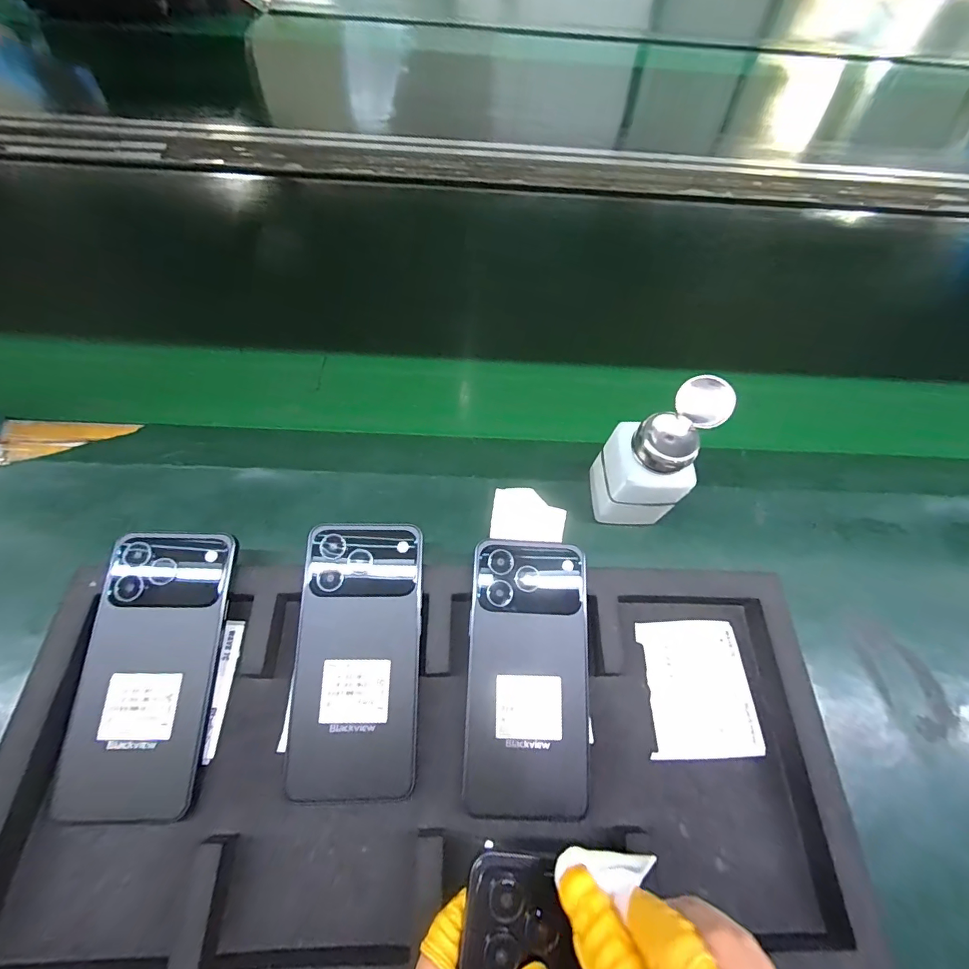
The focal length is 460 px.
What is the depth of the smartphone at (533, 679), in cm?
28.8
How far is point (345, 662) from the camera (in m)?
0.283
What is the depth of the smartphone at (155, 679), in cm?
27.5
